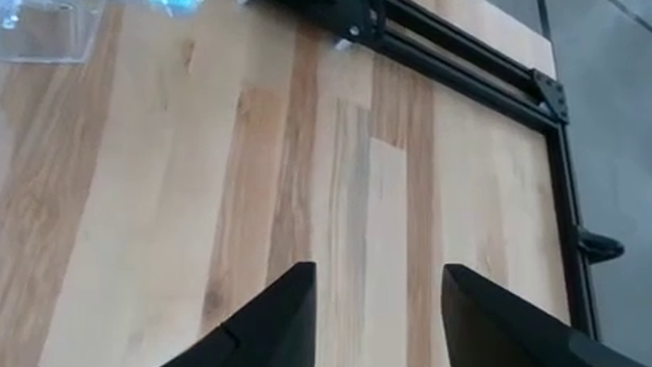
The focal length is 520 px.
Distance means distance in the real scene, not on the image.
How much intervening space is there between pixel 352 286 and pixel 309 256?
44 mm

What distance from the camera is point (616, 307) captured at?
2072mm

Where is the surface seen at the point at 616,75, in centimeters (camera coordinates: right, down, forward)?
(163.0, -60.7, 288.6)

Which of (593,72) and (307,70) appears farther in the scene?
(593,72)

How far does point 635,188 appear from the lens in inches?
99.28

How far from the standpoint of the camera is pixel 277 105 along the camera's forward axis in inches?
17.38

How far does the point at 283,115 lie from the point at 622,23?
3486 millimetres

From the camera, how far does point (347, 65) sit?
1.656 ft

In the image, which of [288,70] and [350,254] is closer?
[350,254]

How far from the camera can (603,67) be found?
2.839 metres

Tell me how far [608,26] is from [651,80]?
1.391ft

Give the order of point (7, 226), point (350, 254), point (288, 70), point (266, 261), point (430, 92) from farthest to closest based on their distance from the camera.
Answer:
1. point (430, 92)
2. point (288, 70)
3. point (350, 254)
4. point (266, 261)
5. point (7, 226)

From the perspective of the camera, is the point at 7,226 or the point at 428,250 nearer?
the point at 7,226

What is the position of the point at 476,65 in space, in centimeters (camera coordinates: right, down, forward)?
(17.8, -13.9, 61.4)

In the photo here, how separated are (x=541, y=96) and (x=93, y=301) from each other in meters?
0.556

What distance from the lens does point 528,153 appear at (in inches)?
24.38

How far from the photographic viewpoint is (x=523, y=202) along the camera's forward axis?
22.73 inches

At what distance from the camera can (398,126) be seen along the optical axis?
513 millimetres

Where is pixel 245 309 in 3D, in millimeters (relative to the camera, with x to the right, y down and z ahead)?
(-13, 20, 81)

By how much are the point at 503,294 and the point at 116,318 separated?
28.3 centimetres

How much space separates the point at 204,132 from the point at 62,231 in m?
0.124

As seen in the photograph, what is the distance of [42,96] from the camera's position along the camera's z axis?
1.113 feet

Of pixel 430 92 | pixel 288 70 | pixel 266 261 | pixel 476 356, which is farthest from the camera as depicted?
pixel 430 92
